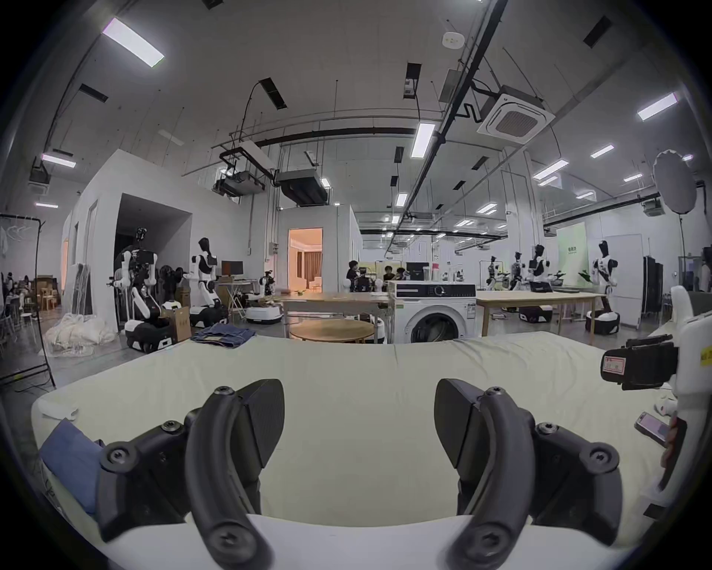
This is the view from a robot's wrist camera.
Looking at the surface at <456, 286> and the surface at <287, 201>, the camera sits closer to the surface at <456, 286>.
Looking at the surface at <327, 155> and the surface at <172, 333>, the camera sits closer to the surface at <172, 333>.
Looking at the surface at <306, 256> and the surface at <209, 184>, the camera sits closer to the surface at <209, 184>.
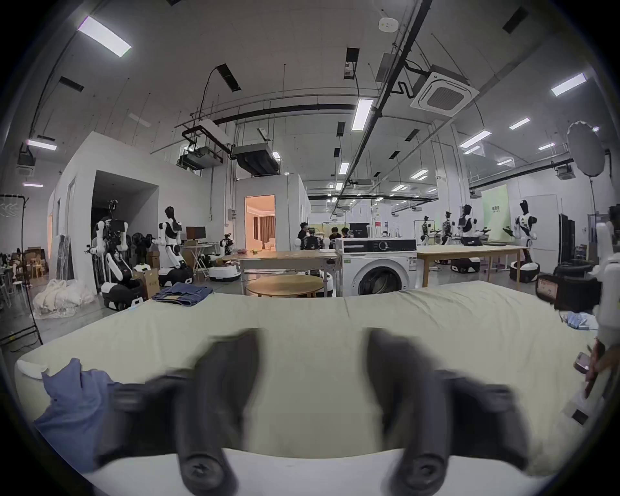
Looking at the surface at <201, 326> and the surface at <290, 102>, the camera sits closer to the surface at <201, 326>.
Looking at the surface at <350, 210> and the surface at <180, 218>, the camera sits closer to the surface at <180, 218>.
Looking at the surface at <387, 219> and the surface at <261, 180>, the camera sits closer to the surface at <261, 180>.
